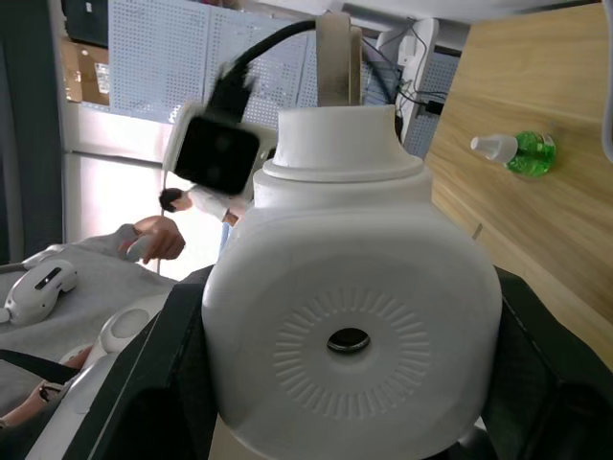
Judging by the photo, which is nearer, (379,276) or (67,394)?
(379,276)

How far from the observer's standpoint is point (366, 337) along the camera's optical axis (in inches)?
3.02

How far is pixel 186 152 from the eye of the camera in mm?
209

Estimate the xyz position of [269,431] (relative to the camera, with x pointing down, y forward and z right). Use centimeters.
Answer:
(4.2, 7.7, -0.8)

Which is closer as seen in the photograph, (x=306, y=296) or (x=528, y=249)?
(x=306, y=296)

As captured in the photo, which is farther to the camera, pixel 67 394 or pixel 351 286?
pixel 67 394

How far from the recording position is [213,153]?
0.694ft

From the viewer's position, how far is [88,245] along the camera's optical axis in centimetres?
91.7

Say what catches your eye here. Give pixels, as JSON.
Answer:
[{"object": "person", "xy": [144, 241]}]

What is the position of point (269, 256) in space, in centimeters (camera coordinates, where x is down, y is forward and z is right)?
(0.5, 6.5, -0.6)

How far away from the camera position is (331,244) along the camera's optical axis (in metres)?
0.064

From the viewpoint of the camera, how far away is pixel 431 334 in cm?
7.0

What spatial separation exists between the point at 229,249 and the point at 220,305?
1.0 cm

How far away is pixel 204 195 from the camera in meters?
0.225

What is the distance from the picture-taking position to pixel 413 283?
6.7 centimetres

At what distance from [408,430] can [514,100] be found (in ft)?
1.465

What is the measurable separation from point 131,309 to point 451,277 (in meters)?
0.367

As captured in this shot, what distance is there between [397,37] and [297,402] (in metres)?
1.080
